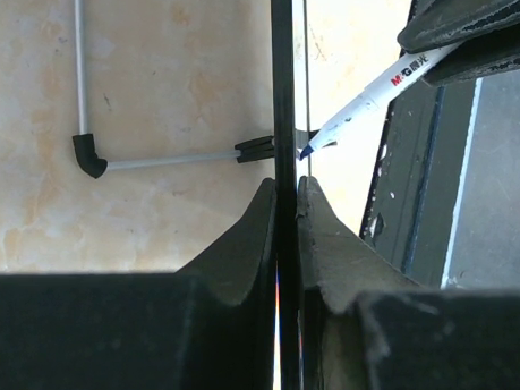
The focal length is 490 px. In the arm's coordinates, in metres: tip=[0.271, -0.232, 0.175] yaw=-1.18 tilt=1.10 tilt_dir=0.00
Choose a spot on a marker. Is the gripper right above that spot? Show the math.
Marker: at (414, 64)
Where the gripper would land: (117, 182)
Gap right in the image: about 0.048 m
Gap up in the image: about 0.044 m
Image right, in the arm's axes = (cos(yaw), sin(yaw)) = (cos(-1.18), sin(-1.18)) = (0.381, -0.925)
Image up, in the arm's axes = (-sin(yaw), cos(yaw)) = (0.925, 0.381)
Move = gap right * image right + gap up * image up = 0.048 * (0.381, -0.925) + 0.044 * (0.925, 0.381) = (0.059, -0.028) m
Target = tip + move = (0.271, -0.232) + (0.059, -0.028) = (0.330, -0.260) m
Length of the move = sqrt(0.059^2 + (-0.028)^2) = 0.065 m
Lined up (within 0.02 m)? 0.065 >= 0.02, so no
